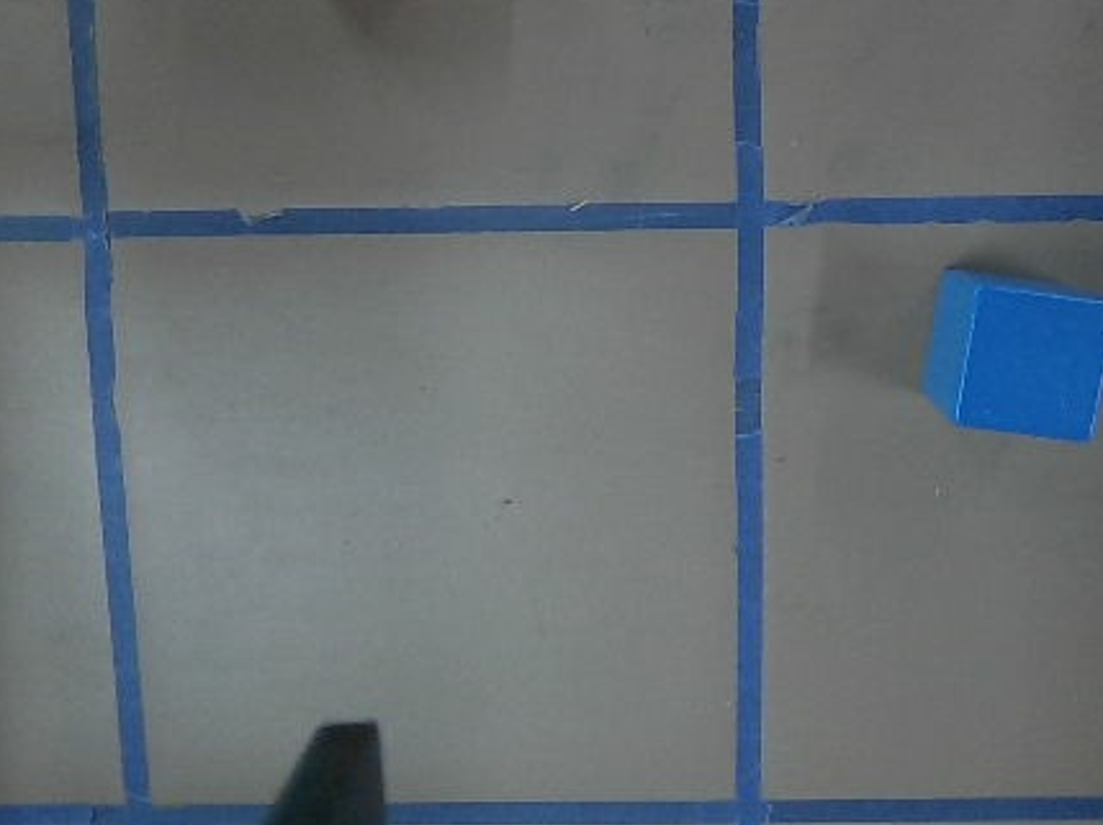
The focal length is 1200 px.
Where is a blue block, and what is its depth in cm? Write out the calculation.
Pixel: (1019, 348)
Edges: (1007, 430), (1032, 283)
Size in pixels = √((1032 − 1007)² + (430 − 283)²) = 149 px
Physical size ≈ 5.0 cm
Depth = focal length × physical size ÷ size in pixels = 1200 × 5.0 ÷ 149 = 40.3 cm
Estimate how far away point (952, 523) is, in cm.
45.9
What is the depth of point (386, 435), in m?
0.457
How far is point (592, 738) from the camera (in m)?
0.473
